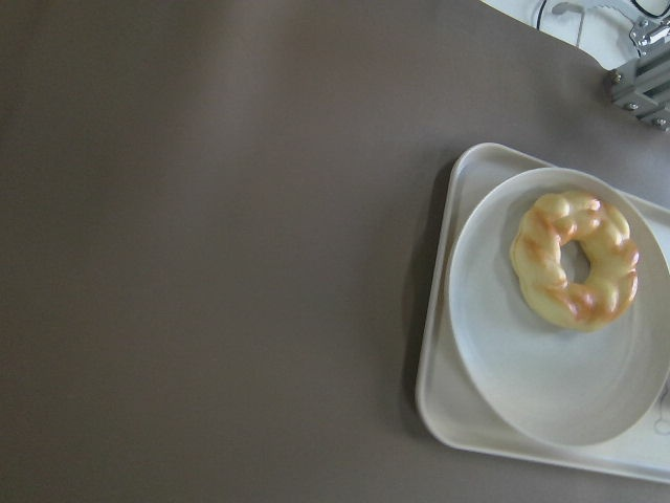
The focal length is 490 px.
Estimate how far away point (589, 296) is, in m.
0.345
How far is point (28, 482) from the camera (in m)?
0.232
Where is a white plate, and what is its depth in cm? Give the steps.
Pixel: (571, 388)
Endpoints: (559, 168), (559, 443)
Size in pixels = 443 - 168 = 275 px
Actual size ~ 19.5 cm
Distance = focal length * actual size / size in pixels = 490 * 19.5 / 275 = 34.7 cm
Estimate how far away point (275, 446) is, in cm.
27.1
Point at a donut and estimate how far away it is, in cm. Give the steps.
Pixel: (573, 215)
Endpoints: (553, 194), (599, 328)
Size in pixels = sqrt((599 - 553)**2 + (328 - 194)**2) = 142 px
Actual size ~ 10.1 cm
Distance = focal length * actual size / size in pixels = 490 * 10.1 / 142 = 34.9 cm
